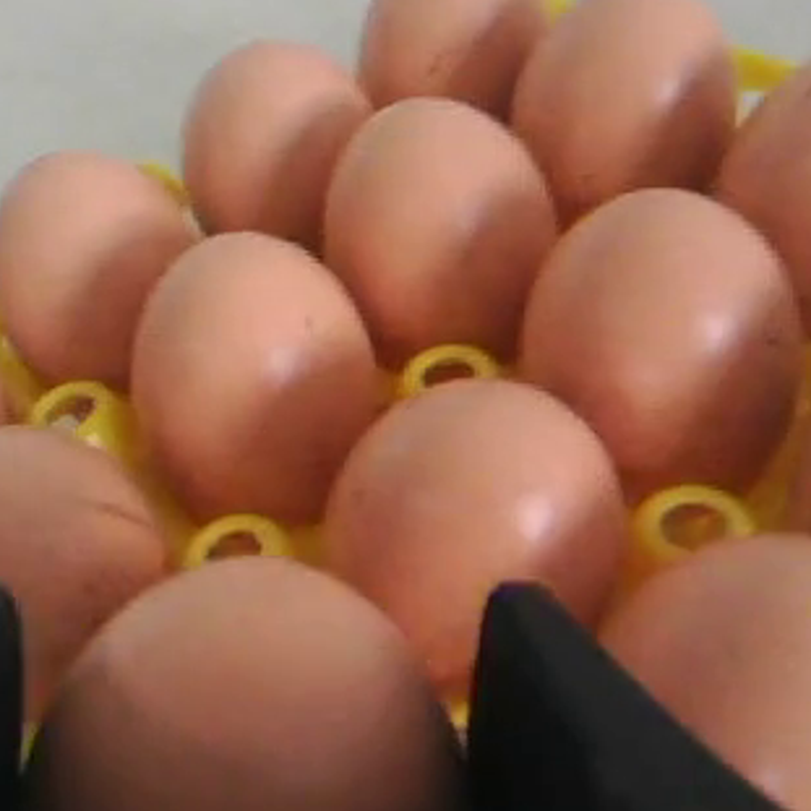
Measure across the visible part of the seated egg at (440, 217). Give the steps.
True size ≈ 4.4 cm
Edges: (440, 100), (440, 342)
Size in pixels = 342 - 100 = 242 px
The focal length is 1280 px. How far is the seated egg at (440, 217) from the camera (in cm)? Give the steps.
Distance = focal length · true size / size in pixels = 1280 · 4.4 / 242 = 23.3 cm
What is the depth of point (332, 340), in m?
0.21
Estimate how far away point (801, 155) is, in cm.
21.2
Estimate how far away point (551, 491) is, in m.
0.17
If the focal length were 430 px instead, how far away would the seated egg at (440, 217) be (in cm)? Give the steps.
Distance = focal length · true size / size in pixels = 430 · 4.4 / 242 = 7.8 cm
